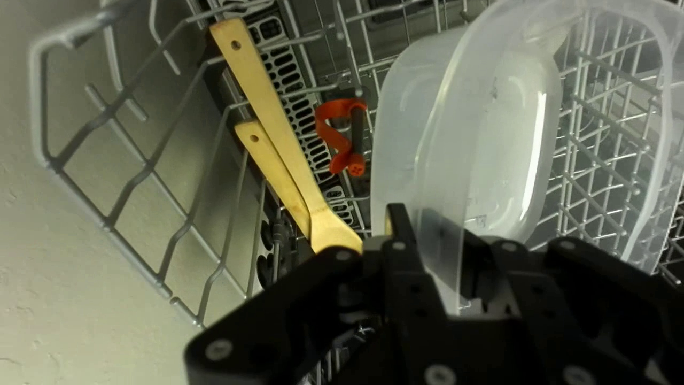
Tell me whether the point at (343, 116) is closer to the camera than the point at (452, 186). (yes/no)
no
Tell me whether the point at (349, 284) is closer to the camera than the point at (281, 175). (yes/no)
yes
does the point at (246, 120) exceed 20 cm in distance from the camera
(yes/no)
yes
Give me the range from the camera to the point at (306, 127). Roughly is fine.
The z-distance from the camera to the point at (306, 127) is 34 cm.
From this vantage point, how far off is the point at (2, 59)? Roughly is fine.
The photo places the point at (2, 59) at a depth of 26 cm.
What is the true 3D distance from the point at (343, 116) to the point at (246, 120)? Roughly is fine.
The 3D distance between the point at (343, 116) and the point at (246, 120) comes to 9 cm.
